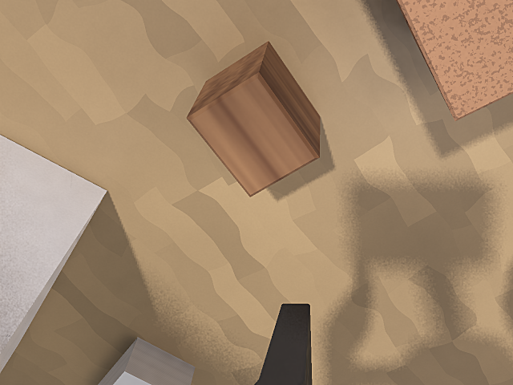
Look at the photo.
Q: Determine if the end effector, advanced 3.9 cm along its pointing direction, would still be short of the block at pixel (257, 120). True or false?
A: True.
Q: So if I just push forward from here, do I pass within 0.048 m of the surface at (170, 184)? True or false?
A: False.
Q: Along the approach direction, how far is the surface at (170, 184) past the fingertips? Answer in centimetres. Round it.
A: In the gripper's forward direction, the gap from the tips to the surface at (170, 184) measures 12 cm.
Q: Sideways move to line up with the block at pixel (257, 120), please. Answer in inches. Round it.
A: For the fingers to line up with the block at pixel (257, 120), the hand should shift 2 in left.
